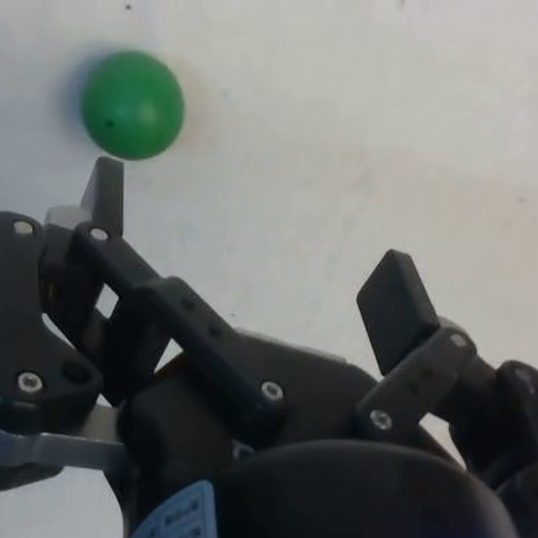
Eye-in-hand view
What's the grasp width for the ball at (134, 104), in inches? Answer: I'd estimate 1.7 inches.
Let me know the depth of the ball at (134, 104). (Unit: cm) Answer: It's roughly 33.2 centimetres from the lens.
